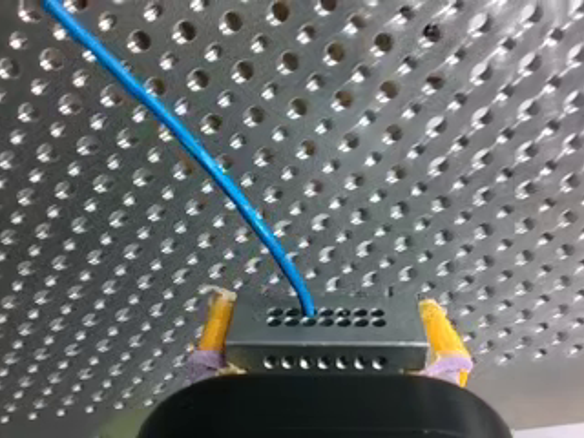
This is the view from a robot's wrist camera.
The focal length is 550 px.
camera to the perforated counter at (522, 137) distance pls
24.7 centimetres
Is the grey connector at (323, 344) nearer the camera than point (121, 227), or is it the reverse?
the grey connector at (323, 344)
Which is farther out, point (292, 349) or point (61, 312)?
point (61, 312)
please estimate depth for point (396, 112)
24.5 centimetres
Note to self: check how much farther point (475, 378) is from the camera than point (568, 249).
4.6 centimetres
How long would a straight line from the grey connector at (323, 344) to the perforated counter at (522, 137) be?
17.6 centimetres
Estimate the distance between the camera and point (404, 172).
26.2 centimetres
